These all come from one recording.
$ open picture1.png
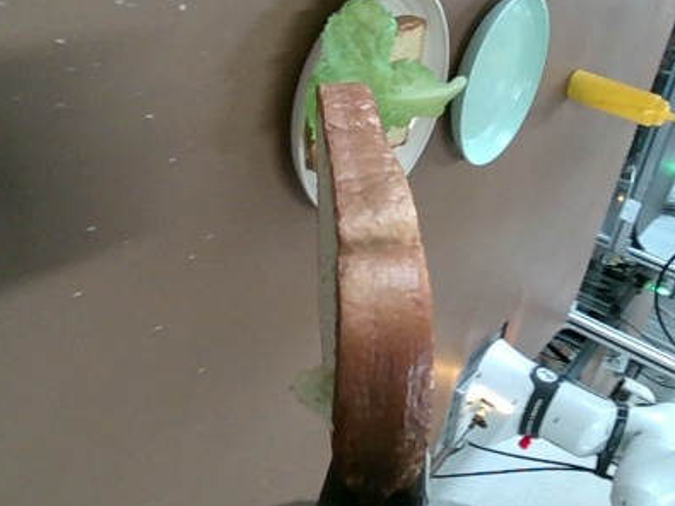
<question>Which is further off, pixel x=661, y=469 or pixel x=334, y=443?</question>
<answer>pixel x=661, y=469</answer>
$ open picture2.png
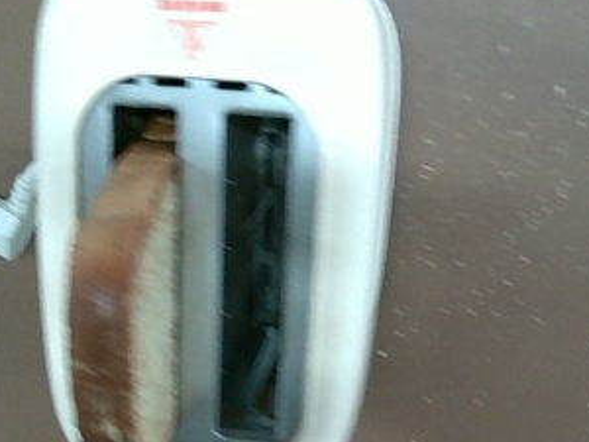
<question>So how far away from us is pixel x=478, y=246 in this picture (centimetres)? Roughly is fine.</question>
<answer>43 cm</answer>
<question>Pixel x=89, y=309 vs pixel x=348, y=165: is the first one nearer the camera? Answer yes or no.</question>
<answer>yes</answer>
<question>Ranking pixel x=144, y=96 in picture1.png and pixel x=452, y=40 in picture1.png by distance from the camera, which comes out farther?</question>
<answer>pixel x=452, y=40 in picture1.png</answer>
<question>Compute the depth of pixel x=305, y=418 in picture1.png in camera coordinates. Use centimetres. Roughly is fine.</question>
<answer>72 cm</answer>
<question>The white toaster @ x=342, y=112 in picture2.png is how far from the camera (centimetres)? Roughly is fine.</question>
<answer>27 cm</answer>
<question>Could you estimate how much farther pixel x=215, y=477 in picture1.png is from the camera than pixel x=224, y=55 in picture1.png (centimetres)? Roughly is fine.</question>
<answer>21 cm</answer>
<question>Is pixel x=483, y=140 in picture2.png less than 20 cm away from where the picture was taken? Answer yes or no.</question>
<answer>no</answer>
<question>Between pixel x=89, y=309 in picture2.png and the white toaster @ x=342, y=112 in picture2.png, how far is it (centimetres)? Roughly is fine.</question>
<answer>11 cm</answer>
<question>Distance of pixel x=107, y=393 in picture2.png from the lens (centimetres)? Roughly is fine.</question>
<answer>22 cm</answer>
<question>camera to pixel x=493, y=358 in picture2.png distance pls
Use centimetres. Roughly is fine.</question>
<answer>45 cm</answer>
